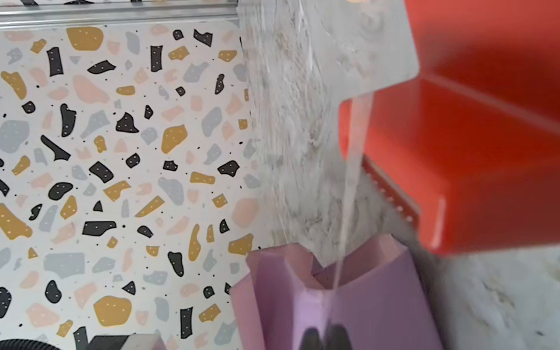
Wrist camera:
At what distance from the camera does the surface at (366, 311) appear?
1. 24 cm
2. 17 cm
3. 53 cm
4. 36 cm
2
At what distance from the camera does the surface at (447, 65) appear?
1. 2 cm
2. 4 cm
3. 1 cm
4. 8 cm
4
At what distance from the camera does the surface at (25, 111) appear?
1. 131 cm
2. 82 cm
2
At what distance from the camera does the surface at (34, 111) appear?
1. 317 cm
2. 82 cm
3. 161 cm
2
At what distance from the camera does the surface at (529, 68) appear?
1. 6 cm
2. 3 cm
1
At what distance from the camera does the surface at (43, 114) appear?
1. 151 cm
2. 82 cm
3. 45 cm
2
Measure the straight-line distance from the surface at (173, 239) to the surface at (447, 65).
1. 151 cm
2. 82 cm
2
